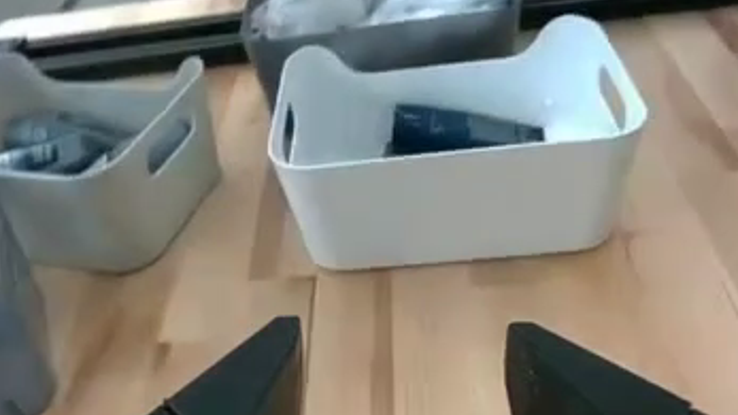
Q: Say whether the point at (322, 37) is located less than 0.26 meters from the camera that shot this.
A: No.
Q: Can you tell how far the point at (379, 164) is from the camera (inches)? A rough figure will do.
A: 14 inches.
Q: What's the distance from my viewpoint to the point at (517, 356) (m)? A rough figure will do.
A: 0.10 meters.
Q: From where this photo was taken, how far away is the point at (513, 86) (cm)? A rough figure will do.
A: 46 centimeters.
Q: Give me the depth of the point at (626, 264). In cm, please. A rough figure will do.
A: 38 centimeters.
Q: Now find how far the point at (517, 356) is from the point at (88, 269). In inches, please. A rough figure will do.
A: 15 inches.
